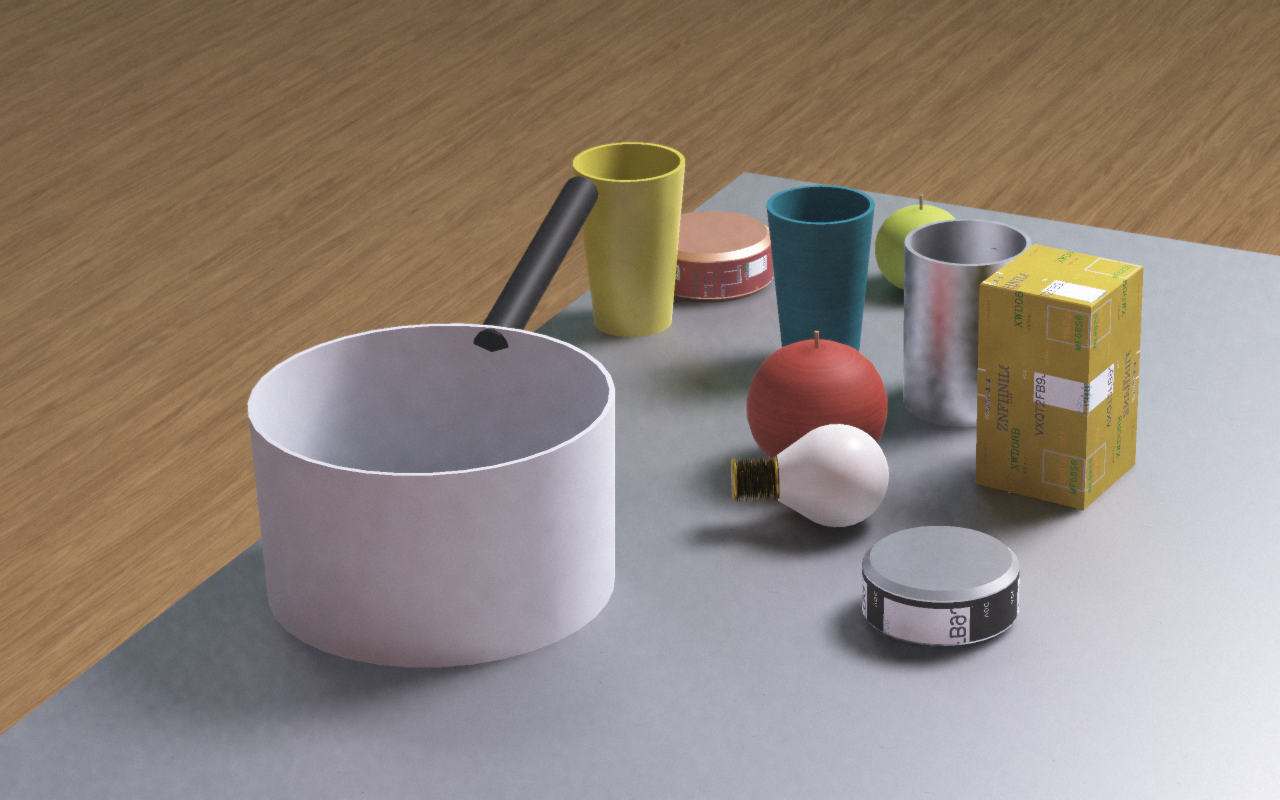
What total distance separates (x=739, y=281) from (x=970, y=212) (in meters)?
0.227

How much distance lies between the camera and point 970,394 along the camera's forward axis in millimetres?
2070

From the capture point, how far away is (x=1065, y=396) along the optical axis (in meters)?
1.950

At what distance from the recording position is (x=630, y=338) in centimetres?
221.5

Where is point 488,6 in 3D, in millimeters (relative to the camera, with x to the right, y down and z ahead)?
(-224, -583, 5059)

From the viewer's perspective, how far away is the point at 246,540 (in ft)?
11.401

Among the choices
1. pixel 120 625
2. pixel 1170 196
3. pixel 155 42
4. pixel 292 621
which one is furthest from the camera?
pixel 155 42

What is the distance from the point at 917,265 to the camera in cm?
205.4

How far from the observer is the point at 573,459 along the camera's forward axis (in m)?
1.808

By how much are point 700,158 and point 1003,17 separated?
71.6 centimetres

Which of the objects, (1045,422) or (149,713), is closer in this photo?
(149,713)

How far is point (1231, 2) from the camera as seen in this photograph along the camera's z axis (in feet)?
16.393

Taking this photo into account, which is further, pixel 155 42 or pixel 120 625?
pixel 155 42

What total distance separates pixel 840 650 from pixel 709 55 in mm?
3068

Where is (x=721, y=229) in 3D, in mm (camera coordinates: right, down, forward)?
(55, -114, 2291)

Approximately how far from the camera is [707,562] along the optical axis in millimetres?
1924

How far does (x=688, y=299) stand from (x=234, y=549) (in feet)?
4.228
